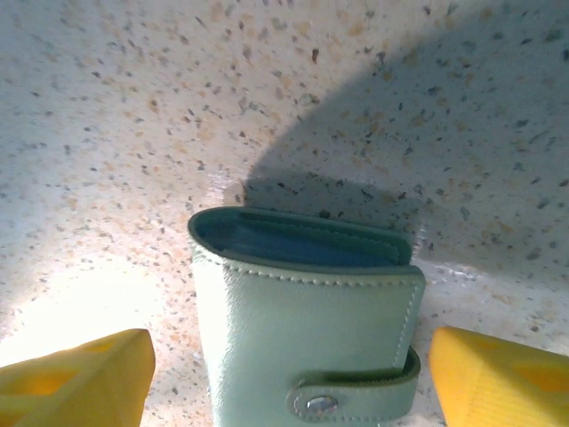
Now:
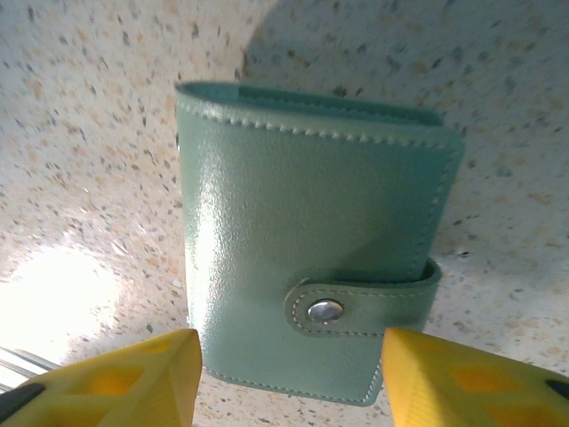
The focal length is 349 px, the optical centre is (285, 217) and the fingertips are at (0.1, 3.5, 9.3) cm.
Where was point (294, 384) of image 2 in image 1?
out of view
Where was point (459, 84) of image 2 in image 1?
[423, 211]
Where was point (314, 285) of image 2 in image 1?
[310, 386]
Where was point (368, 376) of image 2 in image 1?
out of view
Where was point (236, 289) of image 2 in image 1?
[243, 387]
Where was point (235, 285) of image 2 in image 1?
[242, 384]
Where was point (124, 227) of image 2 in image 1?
[149, 310]
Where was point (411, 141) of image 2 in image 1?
[378, 283]
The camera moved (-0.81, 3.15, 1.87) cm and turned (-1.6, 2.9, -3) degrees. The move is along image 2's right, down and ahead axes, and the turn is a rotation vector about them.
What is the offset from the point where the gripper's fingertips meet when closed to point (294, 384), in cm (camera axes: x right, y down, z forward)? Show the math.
In image 1: out of view, so can't triangulate
Estimated depth ≈ 12.0 cm
Right of the camera = (x − centre x) × depth ÷ focal length = (294 − 285) × 12.0 ÷ 349 = 0.3 cm
Down from the camera = (y − centre y) × depth ÷ focal length = (384 − 217) × 12.0 ÷ 349 = 5.7 cm
Offset = (right, down, depth) − fingertips = (0.3, 5.7, 12.0) − (0.1, 3.5, 9.3) = (0.2, 2.2, 2.7) cm
Would closing now pinch that exact spot? no
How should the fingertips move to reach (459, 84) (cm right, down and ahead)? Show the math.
In image 1: (423, 211)
Lens distortion: small
With the camera's turn undone = (423, 211) rotated by (1.6, -2.9, 3) degrees = (403, 208)
Shift in y = 208 − 84 = 124 px
Pixels from centre = 208 − 217 = -9 px
Depth = (focal length × move down − pixels from centre × move ahead) ÷ shift = (349 × 3.15 − (-9) × 1.87) ÷ 124 = (1099.35 − (-16.83)) ÷ 124 = 1116.18 ÷ 124 = 9.0 cm
Right of the camera = (x − centre x) × depth ÷ focal length = (459 − 285) × 9.0 ÷ 349 = 4.5 cm
Down from the camera = (y − centre y) × depth ÷ focal length = (84 − 217) × 9.0 ÷ 349 = -3.4 cm
Offset = (right, down, depth) − fingertips = (4.5, -3.4, 9.0) − (0.1, 3.5, 9.3) = (4.4, -6.9, -0.3) cm
Would closing now pinch that exact spot? no
